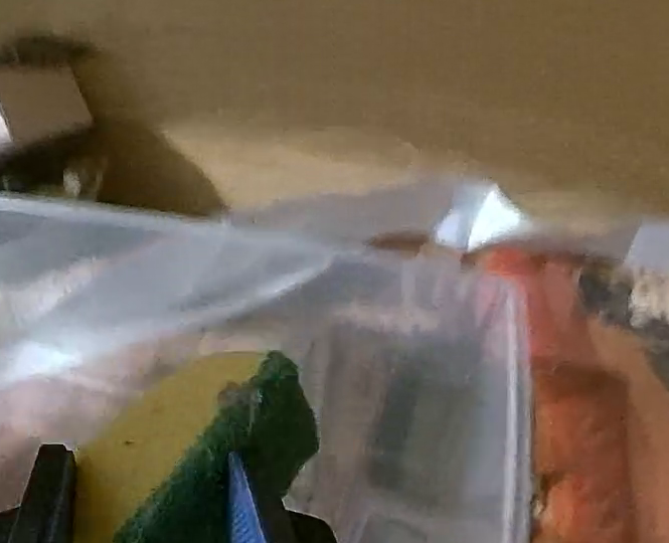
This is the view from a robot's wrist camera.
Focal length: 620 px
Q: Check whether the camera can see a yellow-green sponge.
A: Yes
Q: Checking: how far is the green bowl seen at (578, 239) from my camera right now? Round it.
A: Not in frame
